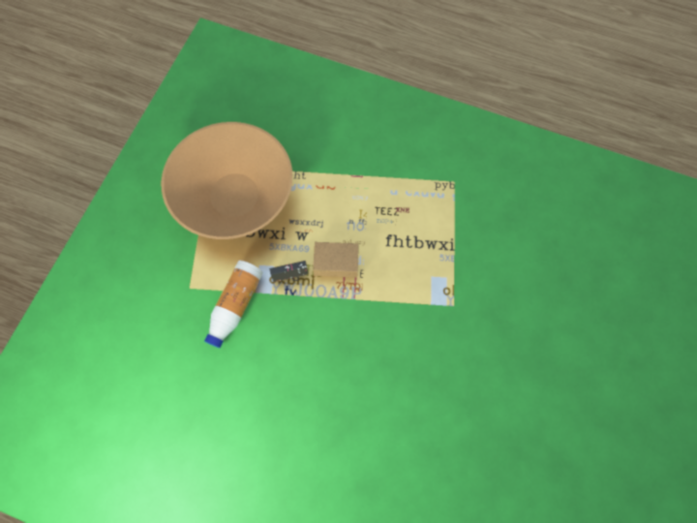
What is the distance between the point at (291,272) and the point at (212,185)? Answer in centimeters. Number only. 24.2
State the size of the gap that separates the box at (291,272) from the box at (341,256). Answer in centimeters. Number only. 1.0
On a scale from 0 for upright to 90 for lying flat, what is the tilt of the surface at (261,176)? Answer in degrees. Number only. 46
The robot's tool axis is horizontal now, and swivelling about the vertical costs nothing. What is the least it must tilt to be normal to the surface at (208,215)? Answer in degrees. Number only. 46
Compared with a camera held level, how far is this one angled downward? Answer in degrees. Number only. 71
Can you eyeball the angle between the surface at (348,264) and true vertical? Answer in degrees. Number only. 90
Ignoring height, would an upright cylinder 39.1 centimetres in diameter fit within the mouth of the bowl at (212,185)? no
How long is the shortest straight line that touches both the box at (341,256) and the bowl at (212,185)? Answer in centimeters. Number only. 8.1
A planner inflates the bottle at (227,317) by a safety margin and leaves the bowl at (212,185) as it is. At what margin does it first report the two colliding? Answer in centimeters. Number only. 4.3
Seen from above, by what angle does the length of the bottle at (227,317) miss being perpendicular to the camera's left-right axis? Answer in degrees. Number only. 21
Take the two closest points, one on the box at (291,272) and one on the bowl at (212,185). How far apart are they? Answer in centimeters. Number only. 6.7
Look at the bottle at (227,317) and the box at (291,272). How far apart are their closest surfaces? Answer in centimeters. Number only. 1.4
